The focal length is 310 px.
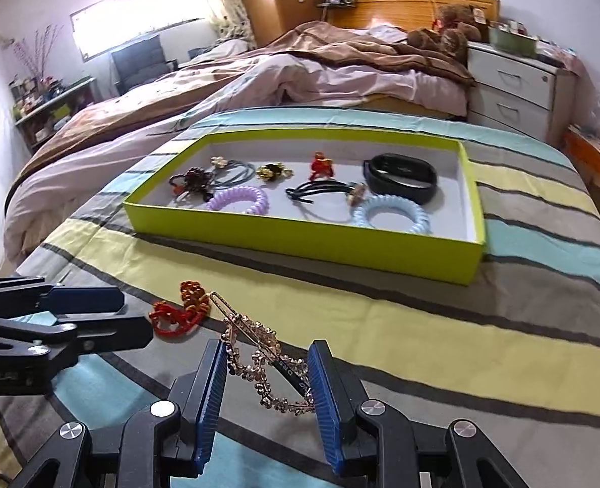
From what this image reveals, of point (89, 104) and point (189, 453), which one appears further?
point (89, 104)

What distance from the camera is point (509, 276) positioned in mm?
171

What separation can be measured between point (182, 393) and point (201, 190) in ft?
0.777

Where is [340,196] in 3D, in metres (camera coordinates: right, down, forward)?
(0.034, -0.039, 0.254)

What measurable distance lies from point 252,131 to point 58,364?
29.6cm

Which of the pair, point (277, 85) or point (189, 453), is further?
point (277, 85)

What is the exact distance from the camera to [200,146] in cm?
33.5

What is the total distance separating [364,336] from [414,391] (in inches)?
1.60

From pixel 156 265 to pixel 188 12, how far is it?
3109 mm

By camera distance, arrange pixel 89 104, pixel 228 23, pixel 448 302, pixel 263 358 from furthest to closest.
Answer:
pixel 228 23, pixel 89 104, pixel 448 302, pixel 263 358

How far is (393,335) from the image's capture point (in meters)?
0.156

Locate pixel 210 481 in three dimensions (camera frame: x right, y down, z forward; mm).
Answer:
(-37, 105, 104)

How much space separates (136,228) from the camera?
0.837ft

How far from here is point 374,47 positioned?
114.7 centimetres

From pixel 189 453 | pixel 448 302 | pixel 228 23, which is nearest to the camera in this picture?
pixel 189 453

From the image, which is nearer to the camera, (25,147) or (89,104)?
(25,147)

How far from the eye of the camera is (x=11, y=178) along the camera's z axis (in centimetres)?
137.2

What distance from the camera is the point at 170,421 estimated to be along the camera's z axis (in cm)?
6.5

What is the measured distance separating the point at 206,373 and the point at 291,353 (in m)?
0.075

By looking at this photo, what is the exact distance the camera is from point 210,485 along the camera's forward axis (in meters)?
0.102

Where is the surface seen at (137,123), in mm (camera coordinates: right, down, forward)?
(-458, -363, 766)

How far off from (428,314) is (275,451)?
109 mm

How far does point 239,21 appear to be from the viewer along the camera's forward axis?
2.283m
